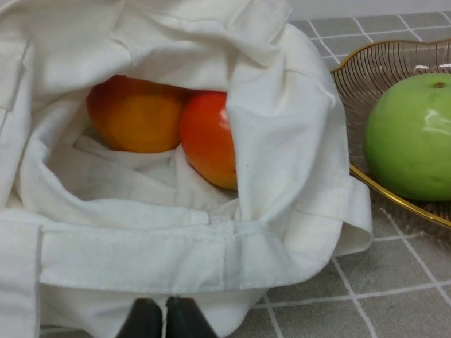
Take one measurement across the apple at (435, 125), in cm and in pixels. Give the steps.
Real span ≈ 7.6 cm
Edges: (435, 73), (435, 201)
Apparent span = 201 - 73 = 128 px
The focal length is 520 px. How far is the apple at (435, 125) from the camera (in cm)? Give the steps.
Distance from the camera = focal length · real span / apparent span = 520 · 7.6 / 128 = 30.9 cm
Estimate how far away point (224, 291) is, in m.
0.212
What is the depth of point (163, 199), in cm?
32.7
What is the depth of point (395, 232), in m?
0.316
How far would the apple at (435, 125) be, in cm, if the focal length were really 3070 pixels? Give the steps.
Distance from the camera = focal length · real span / apparent span = 3070 · 7.6 / 128 = 182.3 cm
